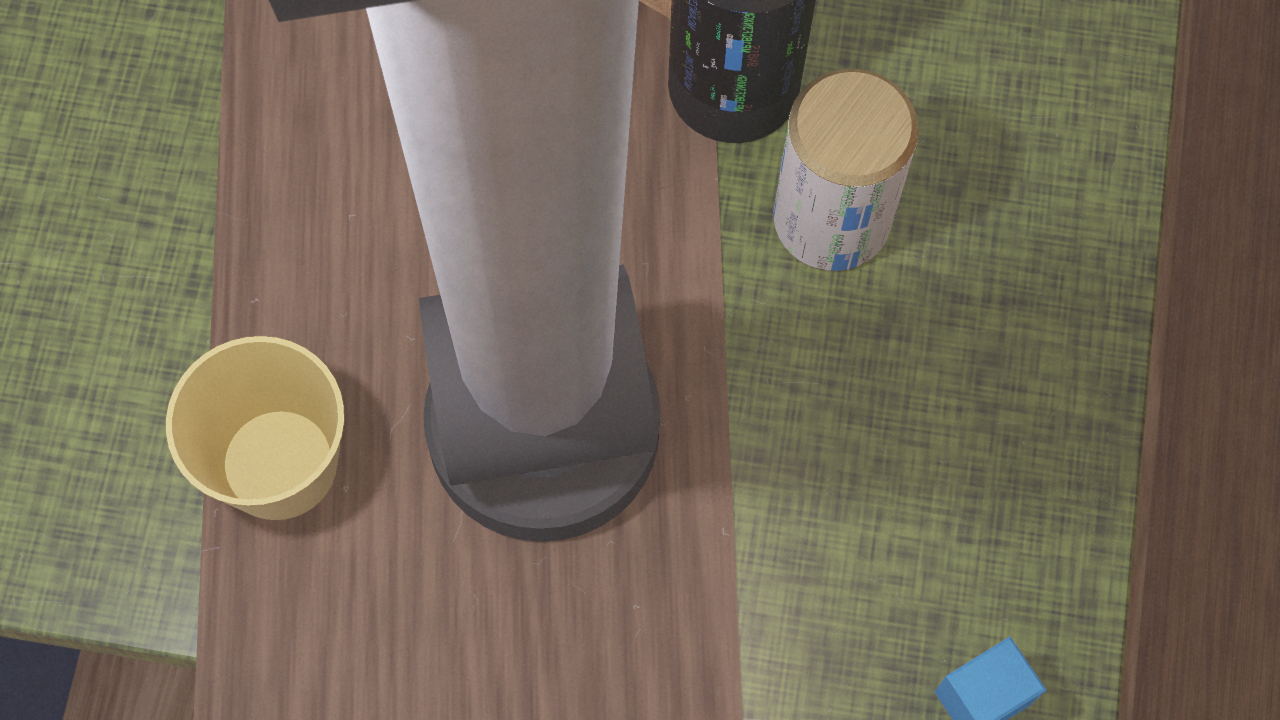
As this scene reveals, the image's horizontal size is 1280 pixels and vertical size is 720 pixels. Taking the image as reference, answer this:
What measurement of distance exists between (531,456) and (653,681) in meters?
0.150

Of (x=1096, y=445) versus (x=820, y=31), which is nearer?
(x=1096, y=445)

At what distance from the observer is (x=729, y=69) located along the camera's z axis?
109.5 cm

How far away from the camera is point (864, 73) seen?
1.060m

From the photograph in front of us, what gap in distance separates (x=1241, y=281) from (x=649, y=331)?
88.6 centimetres

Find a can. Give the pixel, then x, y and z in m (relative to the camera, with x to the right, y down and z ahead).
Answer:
(843, 168), at (0.102, -0.096, 1.042)

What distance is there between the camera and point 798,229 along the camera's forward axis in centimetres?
111.8

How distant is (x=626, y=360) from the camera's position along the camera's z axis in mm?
989

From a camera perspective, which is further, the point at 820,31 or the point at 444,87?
the point at 820,31

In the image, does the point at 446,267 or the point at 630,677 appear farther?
the point at 630,677

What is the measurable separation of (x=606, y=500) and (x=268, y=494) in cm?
18.3

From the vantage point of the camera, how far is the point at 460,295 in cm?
76.6

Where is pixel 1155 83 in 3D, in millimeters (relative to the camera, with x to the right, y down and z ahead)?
(297, -159, 1195)

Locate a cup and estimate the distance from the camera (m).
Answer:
[258, 426], 1.115 m

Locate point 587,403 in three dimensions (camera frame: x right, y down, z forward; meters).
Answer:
(-0.025, 0.020, 0.972)

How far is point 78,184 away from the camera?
116.9cm

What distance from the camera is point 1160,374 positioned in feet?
6.985

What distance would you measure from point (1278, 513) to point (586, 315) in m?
0.964

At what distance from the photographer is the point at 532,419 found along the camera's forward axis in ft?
3.142
